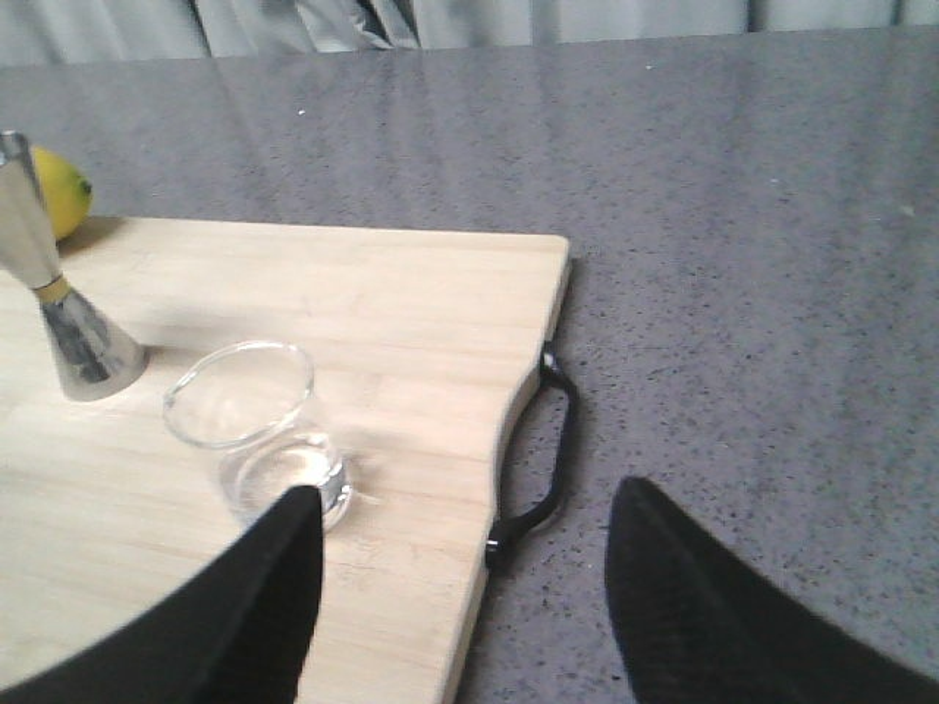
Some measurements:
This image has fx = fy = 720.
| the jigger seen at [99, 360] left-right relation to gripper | Left. |
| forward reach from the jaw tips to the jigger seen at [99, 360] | 8.3 in. |
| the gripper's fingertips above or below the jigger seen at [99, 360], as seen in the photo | Below. |
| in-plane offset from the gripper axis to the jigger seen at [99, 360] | 6.7 in to the left; 2.2 in down. |
